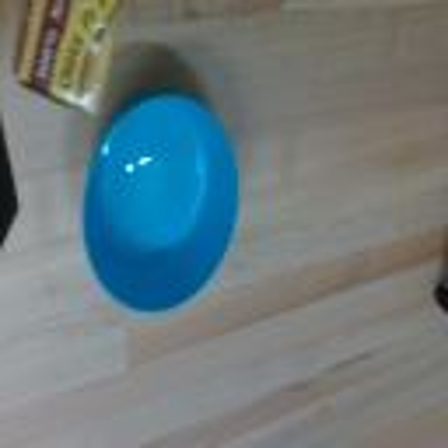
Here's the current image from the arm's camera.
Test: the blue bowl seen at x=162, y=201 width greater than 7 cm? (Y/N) Y
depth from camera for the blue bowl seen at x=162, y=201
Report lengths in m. 0.422
